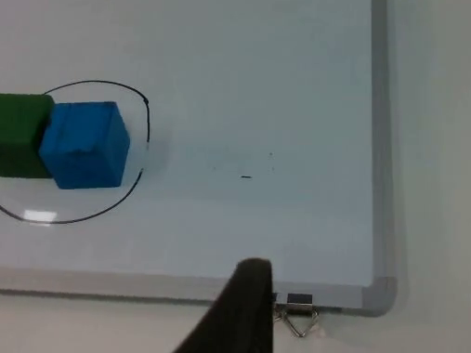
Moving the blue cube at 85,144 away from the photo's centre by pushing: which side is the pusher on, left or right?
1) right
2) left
1)

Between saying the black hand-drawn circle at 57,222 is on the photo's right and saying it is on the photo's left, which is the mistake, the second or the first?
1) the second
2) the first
2)

